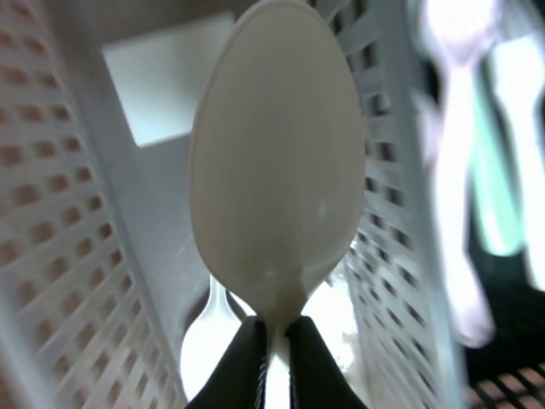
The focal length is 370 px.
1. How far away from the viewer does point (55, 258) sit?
0.125 m
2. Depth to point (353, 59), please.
0.115 m
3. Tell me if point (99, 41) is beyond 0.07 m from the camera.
Yes
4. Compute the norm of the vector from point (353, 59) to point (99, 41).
0.115 m
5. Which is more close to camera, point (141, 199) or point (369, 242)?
Point (369, 242)
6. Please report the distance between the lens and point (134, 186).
0.177 m
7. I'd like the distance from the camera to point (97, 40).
0.162 m
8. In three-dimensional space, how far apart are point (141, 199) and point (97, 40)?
0.073 m
